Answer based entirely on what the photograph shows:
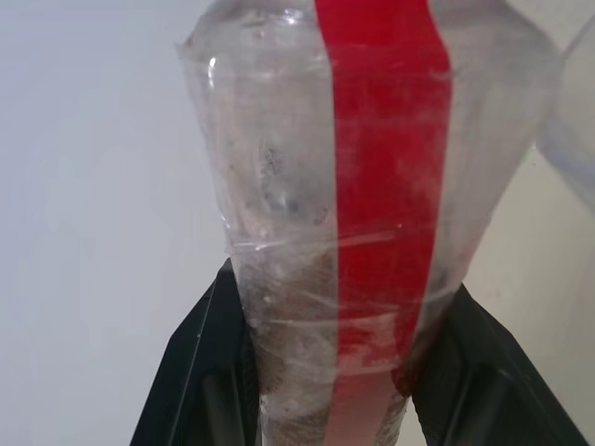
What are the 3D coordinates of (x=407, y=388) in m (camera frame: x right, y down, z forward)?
(0.021, 0.032, 0.071)

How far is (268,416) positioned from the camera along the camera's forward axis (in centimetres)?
7.9

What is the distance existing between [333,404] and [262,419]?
0.021 m

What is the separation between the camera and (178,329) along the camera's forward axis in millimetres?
65

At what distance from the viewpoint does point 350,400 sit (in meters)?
0.068

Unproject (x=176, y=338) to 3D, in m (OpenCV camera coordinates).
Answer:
(-0.021, 0.020, 0.063)

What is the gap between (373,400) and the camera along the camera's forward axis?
0.225 ft

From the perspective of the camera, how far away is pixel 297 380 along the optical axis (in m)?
0.067

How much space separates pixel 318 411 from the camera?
0.069 m

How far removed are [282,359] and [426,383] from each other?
0.090 feet

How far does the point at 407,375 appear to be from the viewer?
68 millimetres

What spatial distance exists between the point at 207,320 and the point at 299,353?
0.017 m

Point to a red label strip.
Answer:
(380,187)

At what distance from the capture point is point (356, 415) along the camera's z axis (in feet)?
0.230
